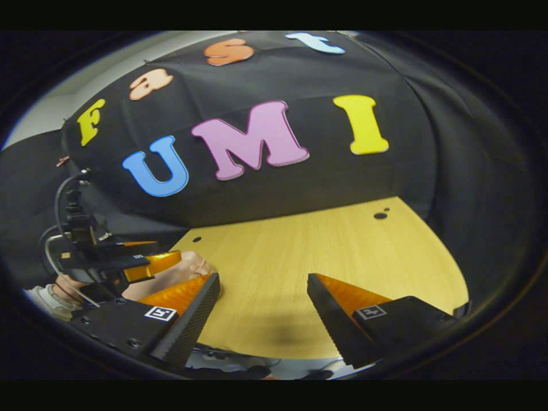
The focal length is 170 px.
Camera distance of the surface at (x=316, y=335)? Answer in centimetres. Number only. 25.6
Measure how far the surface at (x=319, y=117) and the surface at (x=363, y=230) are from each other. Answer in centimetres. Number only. 48.2
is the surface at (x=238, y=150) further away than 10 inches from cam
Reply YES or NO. YES
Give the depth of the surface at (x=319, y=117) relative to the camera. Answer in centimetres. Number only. 51.5
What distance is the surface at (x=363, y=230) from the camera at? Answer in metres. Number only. 0.555
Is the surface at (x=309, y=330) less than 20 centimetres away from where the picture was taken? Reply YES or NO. NO
